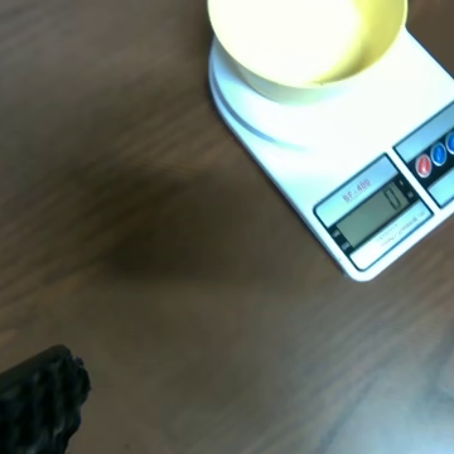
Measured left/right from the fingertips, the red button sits 10 cm right.
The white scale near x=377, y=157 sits 22 cm from the gripper's fingertips.
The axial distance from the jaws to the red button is 21 cm.
